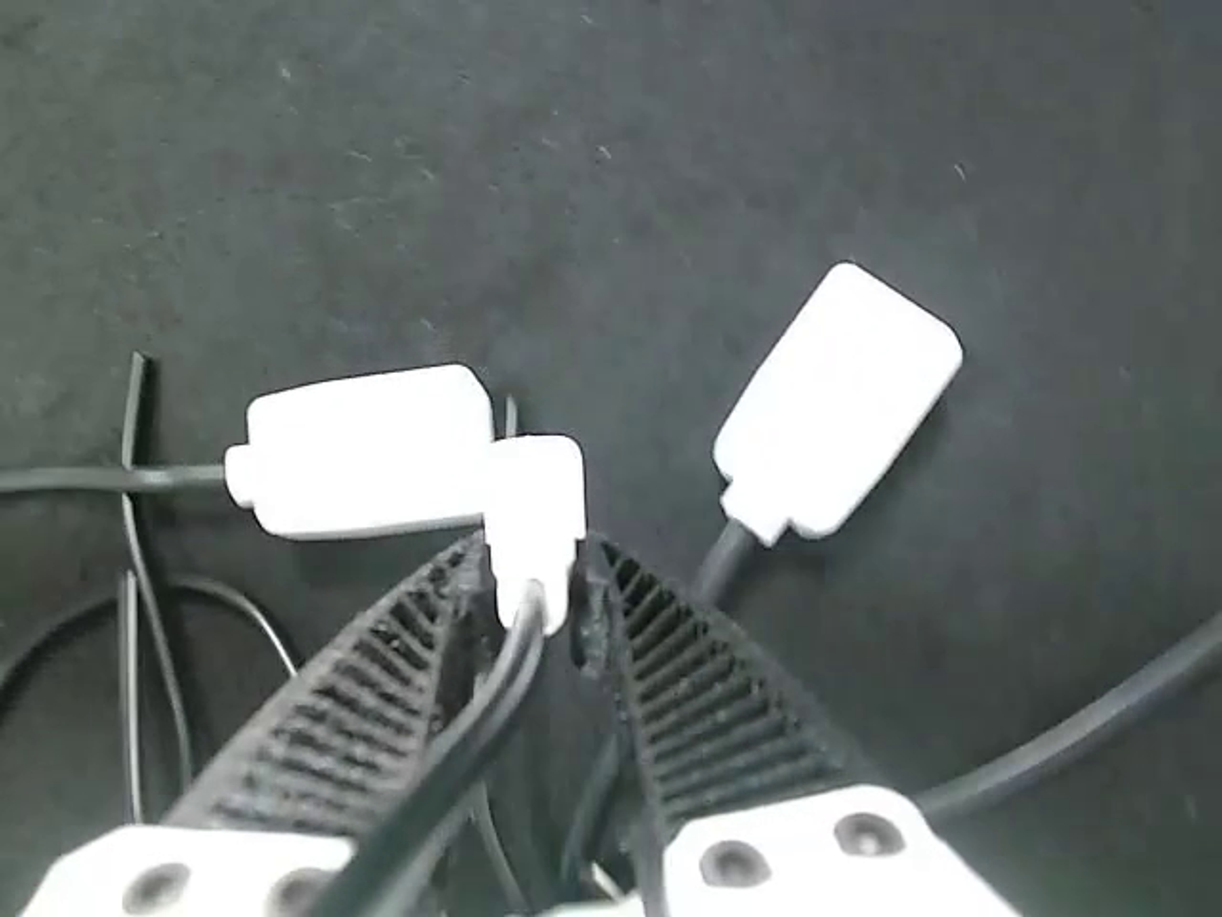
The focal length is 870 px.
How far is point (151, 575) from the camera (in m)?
0.201
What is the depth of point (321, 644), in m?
0.196
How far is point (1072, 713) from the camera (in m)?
0.184
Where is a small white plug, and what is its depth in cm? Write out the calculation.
Location: (537, 472)
Edge pixels: (485, 534), (585, 534)
Apparent span = 585 − 485 = 100 px
Physical span ≈ 1.5 cm
Distance = focal length × physical span / apparent span = 870 × 1.5 / 100 = 13.1 cm
